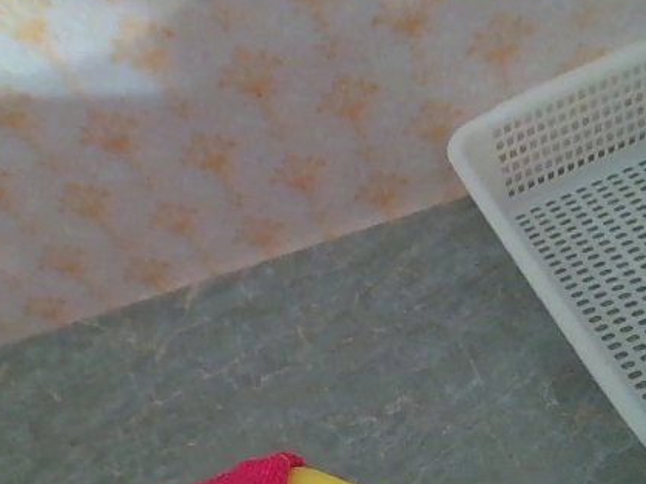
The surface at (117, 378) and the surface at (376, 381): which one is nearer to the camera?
The surface at (376, 381).
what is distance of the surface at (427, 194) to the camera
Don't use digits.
Six hundred sixty-five millimetres.
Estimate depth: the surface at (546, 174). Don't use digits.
Six hundred thirteen millimetres.
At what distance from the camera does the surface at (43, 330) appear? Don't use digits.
Seven hundred forty-four millimetres.
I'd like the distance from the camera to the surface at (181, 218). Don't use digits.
Six hundred forty-two millimetres.
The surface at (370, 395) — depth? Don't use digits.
Five hundred fifty-one millimetres.
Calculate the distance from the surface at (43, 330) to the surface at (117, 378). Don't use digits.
One hundred fifty-eight millimetres.
